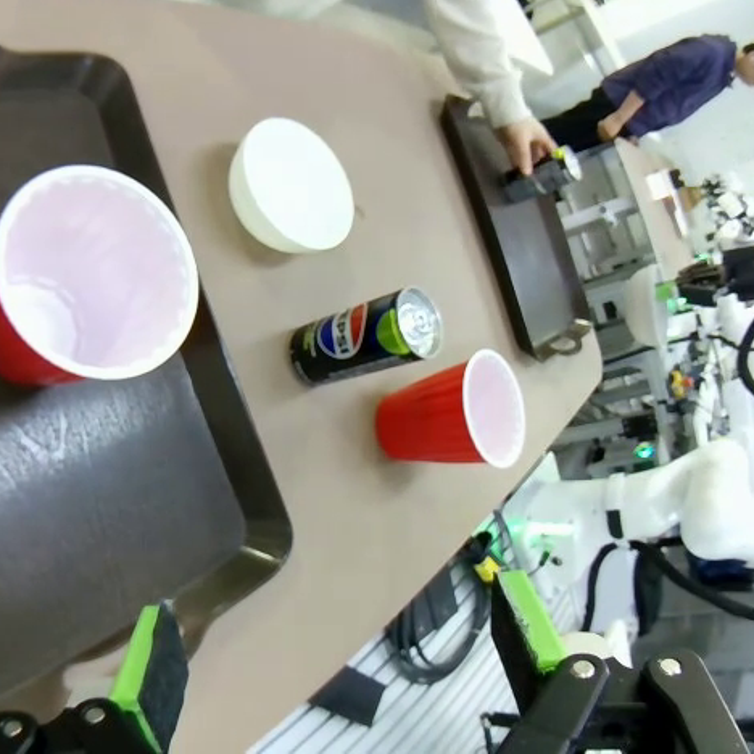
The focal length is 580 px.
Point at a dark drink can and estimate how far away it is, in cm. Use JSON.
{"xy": [364, 332], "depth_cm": 41.0}
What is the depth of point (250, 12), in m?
0.537
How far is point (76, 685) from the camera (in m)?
0.309
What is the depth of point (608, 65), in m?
3.048
